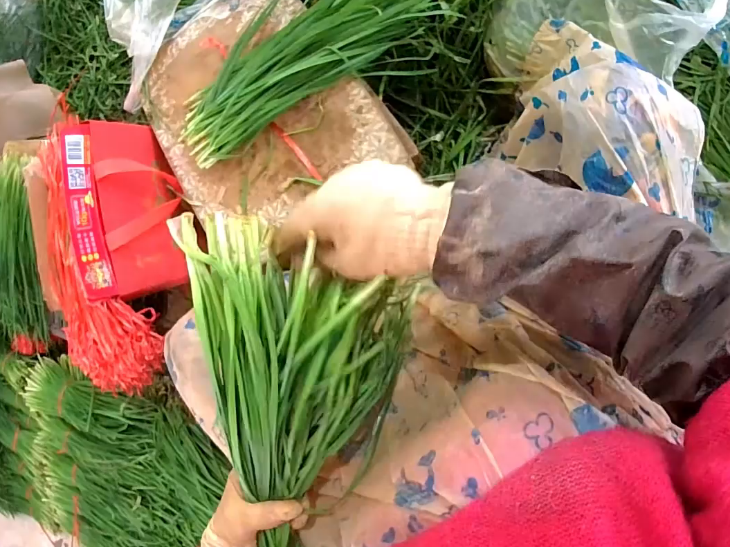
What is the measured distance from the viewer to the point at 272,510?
0.331m

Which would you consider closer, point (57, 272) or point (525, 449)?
point (525, 449)

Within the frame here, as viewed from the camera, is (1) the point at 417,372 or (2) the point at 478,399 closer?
(2) the point at 478,399

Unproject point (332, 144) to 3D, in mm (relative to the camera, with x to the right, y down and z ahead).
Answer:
(-43, -178, 565)

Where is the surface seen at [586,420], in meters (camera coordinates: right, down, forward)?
(0.153, 0.096, 0.248)

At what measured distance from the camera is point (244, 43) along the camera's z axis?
0.522 metres

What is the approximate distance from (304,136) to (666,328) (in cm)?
51.0

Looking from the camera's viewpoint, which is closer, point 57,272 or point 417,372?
point 417,372

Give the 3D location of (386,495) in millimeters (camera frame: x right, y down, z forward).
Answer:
(17, 172, 298)

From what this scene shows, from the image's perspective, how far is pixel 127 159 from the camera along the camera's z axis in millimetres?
578

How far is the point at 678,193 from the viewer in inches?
11.82

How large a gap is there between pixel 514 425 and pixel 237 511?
26.2 cm

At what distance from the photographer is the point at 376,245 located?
27.1 centimetres

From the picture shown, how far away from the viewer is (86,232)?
1.676 ft

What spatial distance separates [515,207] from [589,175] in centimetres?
16.1

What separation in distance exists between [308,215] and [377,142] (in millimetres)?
302

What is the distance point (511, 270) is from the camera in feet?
0.781

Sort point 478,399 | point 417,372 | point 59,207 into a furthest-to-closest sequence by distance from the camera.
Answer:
1. point 59,207
2. point 417,372
3. point 478,399

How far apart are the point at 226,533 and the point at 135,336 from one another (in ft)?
1.056

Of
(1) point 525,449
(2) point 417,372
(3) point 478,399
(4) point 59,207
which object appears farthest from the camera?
(4) point 59,207

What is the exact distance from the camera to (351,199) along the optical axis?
0.895 ft

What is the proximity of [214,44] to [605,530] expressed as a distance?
731 millimetres

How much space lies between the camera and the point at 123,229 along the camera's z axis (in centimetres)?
55.1
